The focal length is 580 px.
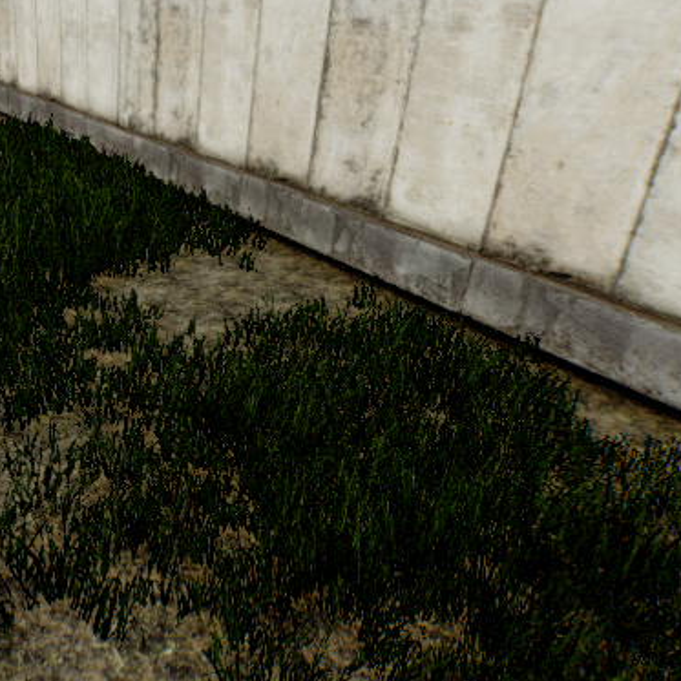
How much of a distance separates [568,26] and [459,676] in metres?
4.88

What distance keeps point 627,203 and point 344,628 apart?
4066 millimetres

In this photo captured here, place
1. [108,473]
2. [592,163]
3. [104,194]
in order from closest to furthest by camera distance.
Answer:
[108,473]
[592,163]
[104,194]

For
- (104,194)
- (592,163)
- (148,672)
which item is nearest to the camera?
(148,672)

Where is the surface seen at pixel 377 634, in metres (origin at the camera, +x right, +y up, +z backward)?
(0.14, -1.35, -3.02)

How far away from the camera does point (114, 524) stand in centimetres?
321

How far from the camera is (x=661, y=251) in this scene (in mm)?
5186

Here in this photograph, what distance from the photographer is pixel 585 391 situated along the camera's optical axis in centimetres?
583

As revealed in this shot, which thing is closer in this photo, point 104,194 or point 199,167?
point 104,194

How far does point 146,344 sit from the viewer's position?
16.1 feet

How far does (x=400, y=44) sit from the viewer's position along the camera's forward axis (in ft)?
19.8

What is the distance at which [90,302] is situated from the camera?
5.66m

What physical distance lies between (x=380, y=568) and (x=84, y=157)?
927cm

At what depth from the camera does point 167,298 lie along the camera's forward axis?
603 centimetres

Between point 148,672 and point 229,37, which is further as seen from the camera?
point 229,37

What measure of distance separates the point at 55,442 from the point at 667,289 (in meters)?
4.92

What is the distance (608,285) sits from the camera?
5.53 metres

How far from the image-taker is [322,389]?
4775 mm

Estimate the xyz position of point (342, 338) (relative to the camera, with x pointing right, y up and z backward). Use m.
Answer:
(-0.01, 0.04, -5.53)

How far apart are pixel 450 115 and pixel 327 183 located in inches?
71.5

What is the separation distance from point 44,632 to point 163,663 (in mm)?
586

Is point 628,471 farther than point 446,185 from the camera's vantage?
No

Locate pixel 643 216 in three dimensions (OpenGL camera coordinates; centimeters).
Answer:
(247, 106, -518)
